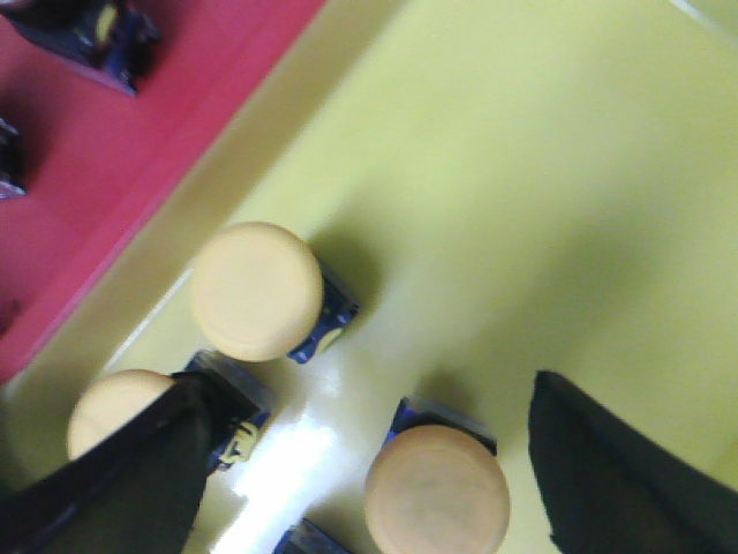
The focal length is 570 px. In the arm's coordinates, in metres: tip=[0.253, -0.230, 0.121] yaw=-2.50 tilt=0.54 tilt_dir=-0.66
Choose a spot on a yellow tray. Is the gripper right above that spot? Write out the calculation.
Yellow tray: at (511, 170)
Going straight down, the gripper lands at: (421, 389)
Offset right in the image ≈ 0.038 m
Offset up in the image ≈ 0.085 m
Image right, in the arm's axes = (cos(yaw), sin(yaw)) = (cos(-2.50), sin(-2.50)) = (-0.801, -0.598)
Image up, in the arm's axes = (-sin(yaw), cos(yaw)) = (0.598, -0.801)
Move = offset right · image right + offset up · image up = 0.038 · (-0.801, -0.598) + 0.085 · (0.598, -0.801) = (0.020, -0.091) m
Goal = tip + move = (0.253, -0.230) + (0.020, -0.091) = (0.273, -0.321) m
Length of the move = √(0.020² + (-0.091)²) = 0.093 m
Lined up (within 0.02 m)? 0.093 ≥ 0.02, so no
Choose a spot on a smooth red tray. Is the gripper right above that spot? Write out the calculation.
Smooth red tray: at (108, 152)
Going straight down, the gripper lands at: (421, 389)
Offset right in the image ≈ -0.131 m
Offset up in the image ≈ 0.102 m
Image right, in the arm's axes = (cos(yaw), sin(yaw)) = (cos(-2.50), sin(-2.50)) = (-0.801, -0.598)
Image up, in the arm's axes = (-sin(yaw), cos(yaw)) = (0.598, -0.801)
Move = offset right · image right + offset up · image up = -0.131 · (-0.801, -0.598) + 0.102 · (0.598, -0.801) = (0.166, -0.003) m
Goal = tip + move = (0.253, -0.230) + (0.166, -0.003) = (0.419, -0.233) m
Length of the move = √(0.166² + (-0.003)²) = 0.166 m
Lined up (within 0.02 m)? 0.166 ≥ 0.02, so no
